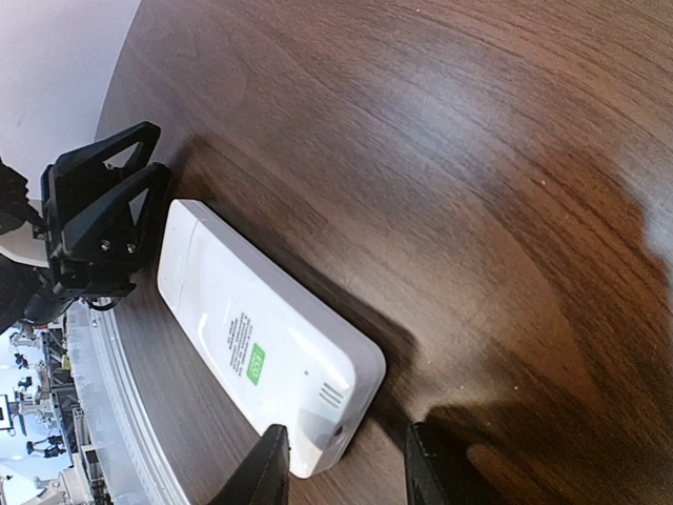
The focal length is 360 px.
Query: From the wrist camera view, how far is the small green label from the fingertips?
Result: 0.042 metres
